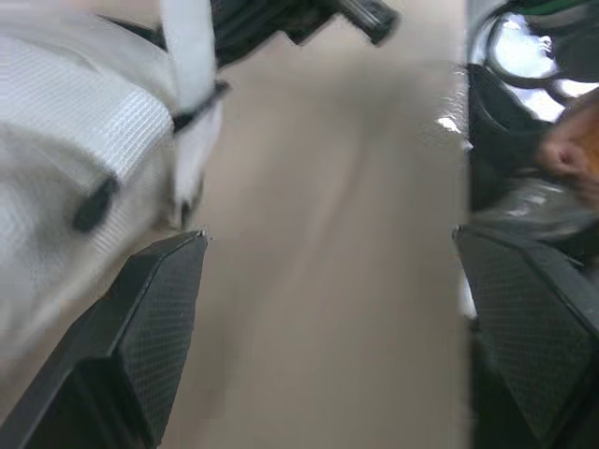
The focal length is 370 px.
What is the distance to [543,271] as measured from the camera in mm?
68

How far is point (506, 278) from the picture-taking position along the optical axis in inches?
3.03

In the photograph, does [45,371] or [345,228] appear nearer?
[45,371]

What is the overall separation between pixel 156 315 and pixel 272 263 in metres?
0.087

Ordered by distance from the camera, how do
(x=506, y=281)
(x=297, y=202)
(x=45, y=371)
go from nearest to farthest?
(x=45, y=371) → (x=506, y=281) → (x=297, y=202)

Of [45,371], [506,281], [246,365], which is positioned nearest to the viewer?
[45,371]

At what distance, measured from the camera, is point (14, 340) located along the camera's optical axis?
9.4cm

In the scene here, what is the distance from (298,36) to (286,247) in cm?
11.1

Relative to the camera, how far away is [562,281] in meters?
0.065

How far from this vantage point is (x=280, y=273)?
0.153 m

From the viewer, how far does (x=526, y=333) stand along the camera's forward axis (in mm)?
71

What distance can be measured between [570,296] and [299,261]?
0.110m

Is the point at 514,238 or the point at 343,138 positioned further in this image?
the point at 343,138

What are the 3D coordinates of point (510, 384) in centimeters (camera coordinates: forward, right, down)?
(7.5, 4.3, 3.3)

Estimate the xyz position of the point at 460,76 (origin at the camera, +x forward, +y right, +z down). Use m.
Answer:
(0.347, 0.150, -0.141)

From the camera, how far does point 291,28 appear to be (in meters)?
0.182

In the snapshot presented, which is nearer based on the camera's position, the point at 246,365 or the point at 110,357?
the point at 110,357

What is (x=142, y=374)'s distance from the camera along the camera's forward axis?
0.062 m

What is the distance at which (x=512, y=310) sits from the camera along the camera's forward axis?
0.075 metres

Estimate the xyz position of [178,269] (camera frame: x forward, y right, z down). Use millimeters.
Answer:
(80, -27, 10)

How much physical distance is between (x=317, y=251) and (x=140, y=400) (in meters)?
0.115

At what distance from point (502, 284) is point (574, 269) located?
0.046ft
